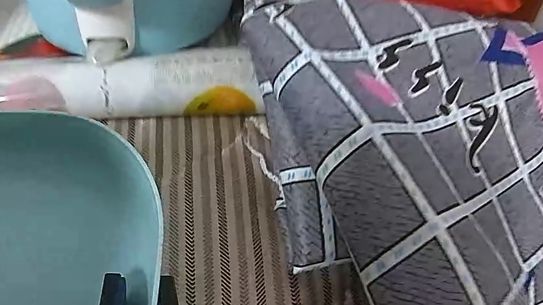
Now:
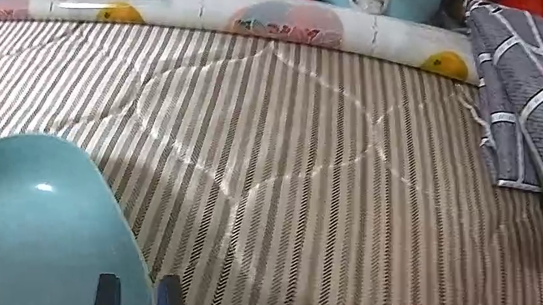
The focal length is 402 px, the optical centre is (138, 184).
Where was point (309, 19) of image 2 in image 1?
[21, 100]
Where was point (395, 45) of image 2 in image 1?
[138, 100]
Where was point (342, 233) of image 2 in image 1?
out of view
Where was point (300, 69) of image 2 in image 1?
hidden
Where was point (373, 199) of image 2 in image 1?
out of view
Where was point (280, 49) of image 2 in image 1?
hidden
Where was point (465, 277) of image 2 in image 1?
out of view
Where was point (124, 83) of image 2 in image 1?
out of view
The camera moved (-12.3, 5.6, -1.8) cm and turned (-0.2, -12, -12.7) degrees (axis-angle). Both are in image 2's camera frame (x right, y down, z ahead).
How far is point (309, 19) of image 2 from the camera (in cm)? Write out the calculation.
Match in image 1: (21, 100)
Lens distortion: too large to triangulate
Estimated depth ~ 23.8 cm
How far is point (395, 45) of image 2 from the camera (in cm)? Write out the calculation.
Match in image 1: (138, 100)
Lens distortion: too large to triangulate
Estimated depth ~ 22.1 cm
